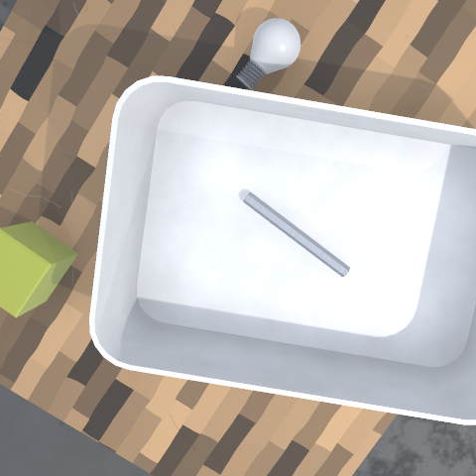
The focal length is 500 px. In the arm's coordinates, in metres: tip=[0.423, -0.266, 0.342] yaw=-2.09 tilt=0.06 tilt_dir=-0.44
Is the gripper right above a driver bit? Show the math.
Driver bit: at (297, 234)
Going straight down, the gripper lands at: (289, 245)
Offset right in the image: about 0.004 m
Offset up in the image: about 0.008 m
Image right, in the arm's axes = (cos(yaw), sin(yaw)) = (cos(-2.09), sin(-2.09)) = (-0.496, -0.868)
Image up, in the arm's axes = (-sin(yaw), cos(yaw)) = (0.868, -0.496)
Move = offset right * image right + offset up * image up = 0.004 * (-0.496, -0.868) + 0.008 * (0.868, -0.496) = (0.005, -0.007) m
Target = tip + move = (0.423, -0.266) + (0.005, -0.007) = (0.428, -0.273) m
Distance to move = sqrt(0.005^2 + (-0.007)^2) = 0.009 m
Lined up (within 0.02 m)? 0.009 < 0.02, so yes
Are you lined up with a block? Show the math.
Block: at (21, 268)
Going straight down, the gripper lands at: (289, 245)
Offset right in the image: about -0.165 m
Offset up in the image: about -0.012 m
Image right, in the arm's axes = (cos(yaw), sin(yaw)) = (cos(-2.09), sin(-2.09)) = (-0.496, -0.868)
Image up, in the arm's axes = (-sin(yaw), cos(yaw)) = (0.868, -0.496)
Move = offset right * image right + offset up * image up = -0.165 * (-0.496, -0.868) + (-0.012) * (0.868, -0.496) = (0.071, 0.149) m
Target = tip + move = (0.423, -0.266) + (0.071, 0.149) = (0.494, -0.117) m
Distance to move = sqrt(0.071^2 + 0.149^2) = 0.165 m
Lined up (within 0.02 m)? 0.165 >= 0.02, so no
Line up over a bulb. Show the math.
Bulb: at (271, 51)
Going straight down, the gripper lands at: (289, 245)
Offset right in the image: about -0.014 m
Offset up in the image: about 0.121 m
Image right, in the arm's axes = (cos(yaw), sin(yaw)) = (cos(-2.09), sin(-2.09)) = (-0.496, -0.868)
Image up, in the arm's axes = (-sin(yaw), cos(yaw)) = (0.868, -0.496)
Move = offset right * image right + offset up * image up = -0.014 * (-0.496, -0.868) + 0.121 * (0.868, -0.496) = (0.112, -0.048) m
Target = tip + move = (0.423, -0.266) + (0.112, -0.048) = (0.535, -0.314) m
Distance to move = sqrt(0.112^2 + (-0.048)^2) = 0.122 m
Lined up already (within 0.02 m)? 0.122 >= 0.02, so no
